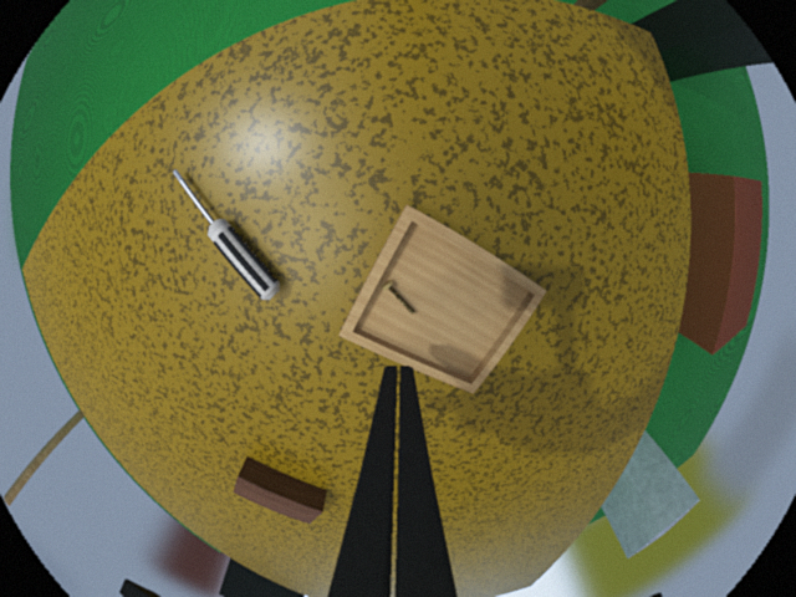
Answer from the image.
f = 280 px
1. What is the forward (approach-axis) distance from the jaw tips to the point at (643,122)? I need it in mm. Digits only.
64
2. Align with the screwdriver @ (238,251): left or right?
left
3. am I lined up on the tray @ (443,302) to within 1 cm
no
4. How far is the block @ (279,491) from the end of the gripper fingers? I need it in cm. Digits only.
21.1
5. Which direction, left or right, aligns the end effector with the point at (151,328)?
left
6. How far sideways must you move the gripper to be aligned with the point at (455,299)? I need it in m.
right 0.034
